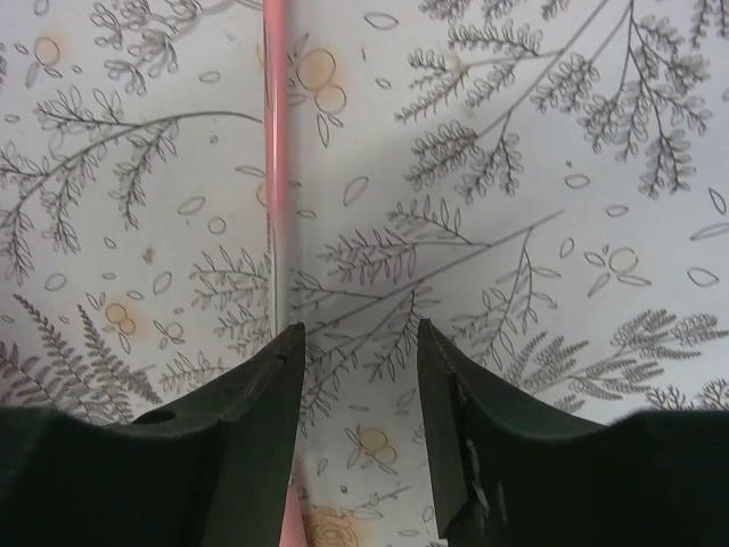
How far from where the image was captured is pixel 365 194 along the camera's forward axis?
0.481ft

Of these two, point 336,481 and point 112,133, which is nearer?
point 112,133

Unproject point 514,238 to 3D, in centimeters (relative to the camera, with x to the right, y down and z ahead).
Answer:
(4.8, -1.3, 14.3)

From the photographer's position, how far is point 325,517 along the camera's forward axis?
0.589ft

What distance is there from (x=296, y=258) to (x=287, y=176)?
2.8cm

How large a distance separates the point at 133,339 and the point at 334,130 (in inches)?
4.36

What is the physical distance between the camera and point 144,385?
17.7cm

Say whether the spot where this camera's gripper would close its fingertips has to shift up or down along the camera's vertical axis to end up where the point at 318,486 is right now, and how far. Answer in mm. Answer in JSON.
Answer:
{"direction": "down", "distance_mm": 63}

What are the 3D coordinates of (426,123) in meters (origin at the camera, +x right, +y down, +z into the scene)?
(0.019, -0.048, 0.139)

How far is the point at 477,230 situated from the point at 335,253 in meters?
0.048

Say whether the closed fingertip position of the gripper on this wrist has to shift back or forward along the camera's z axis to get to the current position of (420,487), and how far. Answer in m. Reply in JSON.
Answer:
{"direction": "forward", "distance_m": 0.021}

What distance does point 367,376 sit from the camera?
0.532 feet

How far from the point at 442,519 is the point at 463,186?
3.71 inches

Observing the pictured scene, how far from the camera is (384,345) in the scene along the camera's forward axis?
0.519 feet

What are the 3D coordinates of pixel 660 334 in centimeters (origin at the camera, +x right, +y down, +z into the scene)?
(9.6, 1.8, 14.4)

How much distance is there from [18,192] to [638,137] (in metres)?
0.213

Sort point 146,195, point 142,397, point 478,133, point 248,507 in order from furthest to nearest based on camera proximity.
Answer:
1. point 142,397
2. point 146,195
3. point 478,133
4. point 248,507

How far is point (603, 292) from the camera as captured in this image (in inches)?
5.64

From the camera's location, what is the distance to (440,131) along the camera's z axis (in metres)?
0.139

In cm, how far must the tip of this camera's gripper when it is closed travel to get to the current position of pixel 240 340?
4.8

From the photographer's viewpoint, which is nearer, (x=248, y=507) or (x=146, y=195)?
(x=248, y=507)

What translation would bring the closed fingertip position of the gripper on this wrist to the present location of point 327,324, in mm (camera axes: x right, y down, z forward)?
(-12, -3, 10)

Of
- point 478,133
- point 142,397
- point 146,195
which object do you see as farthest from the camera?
point 142,397

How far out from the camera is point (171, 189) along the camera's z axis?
156 millimetres

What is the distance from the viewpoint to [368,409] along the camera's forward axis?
16.5 cm

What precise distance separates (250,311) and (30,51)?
11.6cm
